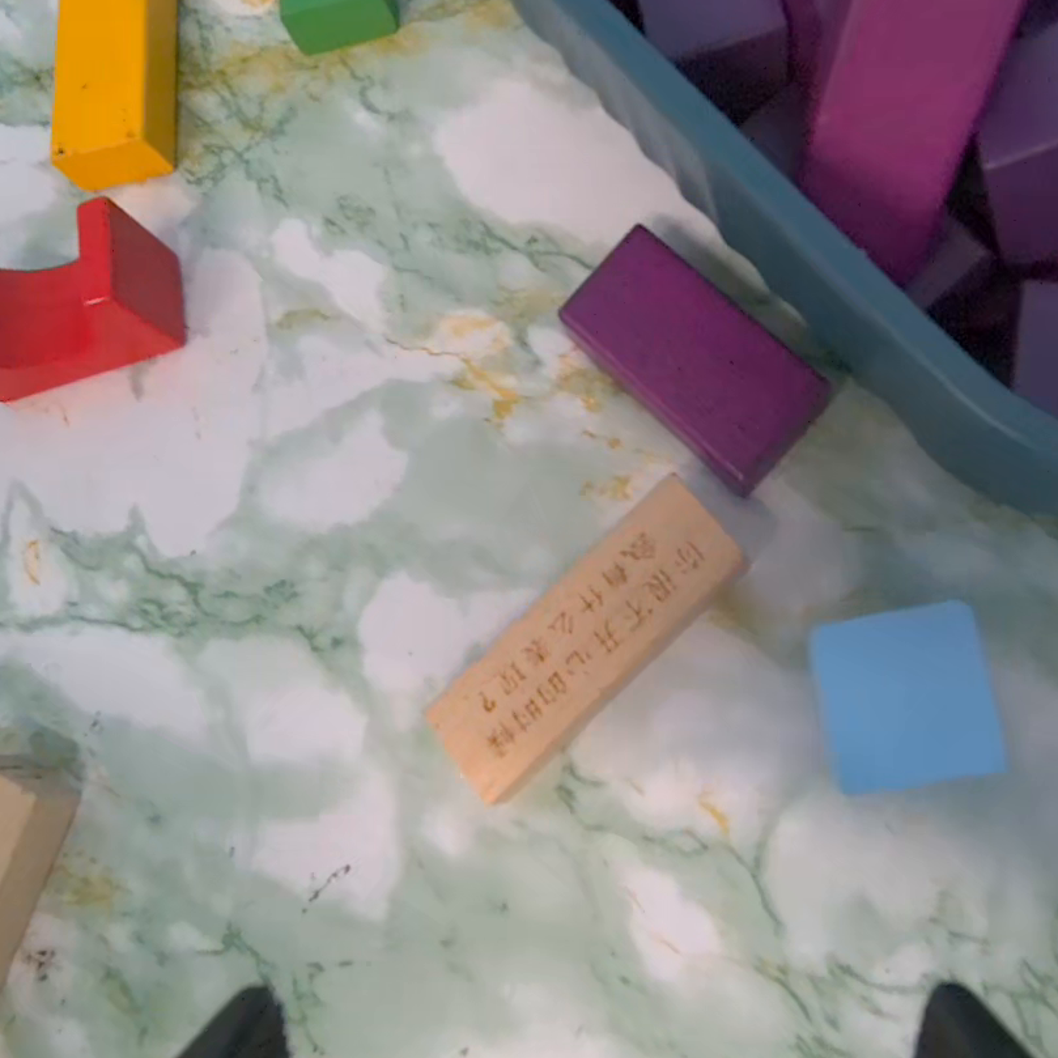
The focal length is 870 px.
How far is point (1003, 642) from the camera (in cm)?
18.8
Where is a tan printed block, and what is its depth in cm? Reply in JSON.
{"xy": [585, 640], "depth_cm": 19.1}
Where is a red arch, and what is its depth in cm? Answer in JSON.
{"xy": [49, 300], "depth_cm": 23.2}
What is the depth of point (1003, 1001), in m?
0.17
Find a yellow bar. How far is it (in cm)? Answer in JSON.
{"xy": [114, 28], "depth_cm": 24.5}
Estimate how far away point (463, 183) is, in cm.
23.4
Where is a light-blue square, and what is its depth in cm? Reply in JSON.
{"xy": [909, 699], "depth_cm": 16.1}
